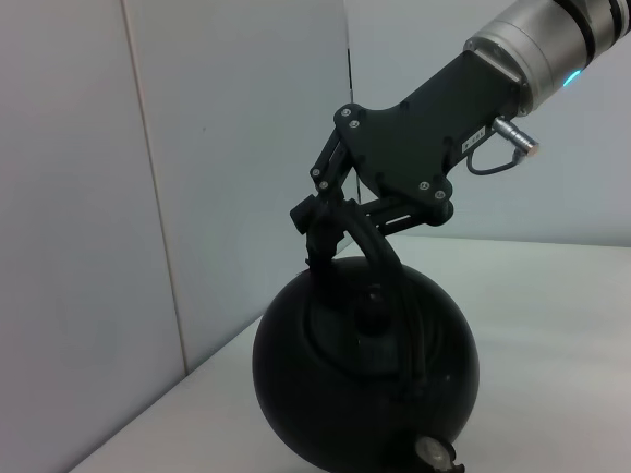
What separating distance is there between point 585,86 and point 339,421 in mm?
577

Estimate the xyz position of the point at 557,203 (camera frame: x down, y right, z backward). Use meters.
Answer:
(-0.041, 0.297, -0.821)

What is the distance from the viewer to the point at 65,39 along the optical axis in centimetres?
46.2

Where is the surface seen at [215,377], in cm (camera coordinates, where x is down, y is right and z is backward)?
(12.8, -9.0, -60.0)

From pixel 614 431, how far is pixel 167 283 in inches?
14.40

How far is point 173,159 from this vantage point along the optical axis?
0.572 meters

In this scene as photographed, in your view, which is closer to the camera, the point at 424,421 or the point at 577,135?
the point at 424,421

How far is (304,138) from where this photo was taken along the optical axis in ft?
2.556

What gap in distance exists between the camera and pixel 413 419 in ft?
1.120

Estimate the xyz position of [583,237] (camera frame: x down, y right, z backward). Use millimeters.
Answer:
(1, 328, -821)

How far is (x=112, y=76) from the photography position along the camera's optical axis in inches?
19.77

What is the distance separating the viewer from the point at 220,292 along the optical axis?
65.0 cm

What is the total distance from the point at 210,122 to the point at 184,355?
0.216 meters

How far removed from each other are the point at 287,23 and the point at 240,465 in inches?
18.38

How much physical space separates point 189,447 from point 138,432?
5.2 cm

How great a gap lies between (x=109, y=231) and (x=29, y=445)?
0.161 metres

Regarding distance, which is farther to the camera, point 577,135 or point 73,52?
point 577,135

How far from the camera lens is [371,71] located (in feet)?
2.840

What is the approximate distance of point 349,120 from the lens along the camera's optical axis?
1.126ft

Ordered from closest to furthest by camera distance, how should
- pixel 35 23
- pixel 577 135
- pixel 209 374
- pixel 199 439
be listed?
1. pixel 35 23
2. pixel 199 439
3. pixel 209 374
4. pixel 577 135

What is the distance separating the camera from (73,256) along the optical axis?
482mm

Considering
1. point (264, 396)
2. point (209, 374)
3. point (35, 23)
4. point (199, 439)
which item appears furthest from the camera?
point (209, 374)

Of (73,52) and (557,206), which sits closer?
(73,52)
